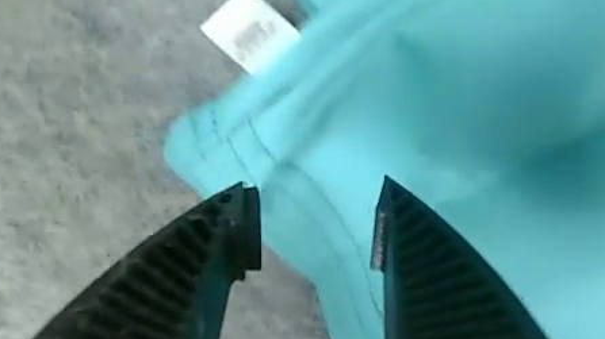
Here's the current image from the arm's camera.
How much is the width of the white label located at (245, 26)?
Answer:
1.8 cm
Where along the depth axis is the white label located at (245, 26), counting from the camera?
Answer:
15.1 cm
